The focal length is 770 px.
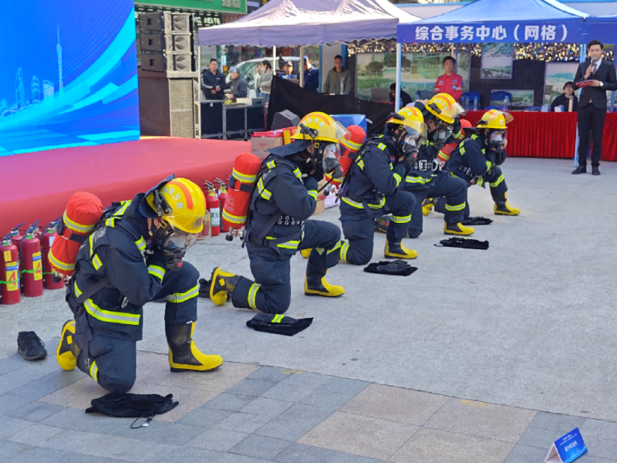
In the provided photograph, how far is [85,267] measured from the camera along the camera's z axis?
15.2ft

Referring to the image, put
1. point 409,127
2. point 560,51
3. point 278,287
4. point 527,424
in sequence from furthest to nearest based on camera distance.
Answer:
1. point 560,51
2. point 409,127
3. point 278,287
4. point 527,424

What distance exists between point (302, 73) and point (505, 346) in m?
15.3

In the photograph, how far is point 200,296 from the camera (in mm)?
6844

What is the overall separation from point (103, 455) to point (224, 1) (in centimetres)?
2849

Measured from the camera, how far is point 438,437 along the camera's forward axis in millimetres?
4121

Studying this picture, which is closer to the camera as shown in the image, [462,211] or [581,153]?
[462,211]

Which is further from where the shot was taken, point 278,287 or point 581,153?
point 581,153

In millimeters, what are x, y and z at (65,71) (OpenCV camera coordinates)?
(-3688, -2433, 11656)

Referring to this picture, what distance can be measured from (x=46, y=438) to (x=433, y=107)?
5661 mm

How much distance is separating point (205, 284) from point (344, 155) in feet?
6.60

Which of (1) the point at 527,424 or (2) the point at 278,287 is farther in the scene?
(2) the point at 278,287

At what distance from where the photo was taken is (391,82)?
61.0 feet

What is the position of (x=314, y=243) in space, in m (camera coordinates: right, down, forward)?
(0.05, 0.10, 6.52)

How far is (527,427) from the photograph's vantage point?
167 inches

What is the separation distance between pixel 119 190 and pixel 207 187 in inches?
51.4

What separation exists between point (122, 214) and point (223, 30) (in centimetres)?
1320

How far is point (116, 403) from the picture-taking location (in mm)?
4504

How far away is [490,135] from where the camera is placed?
9695 mm

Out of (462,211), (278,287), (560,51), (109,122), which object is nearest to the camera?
(278,287)

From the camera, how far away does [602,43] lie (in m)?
13.3

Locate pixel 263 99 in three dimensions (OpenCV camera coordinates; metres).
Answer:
(-1.09, -3.20, 18.55)

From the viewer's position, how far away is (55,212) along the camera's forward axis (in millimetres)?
7309
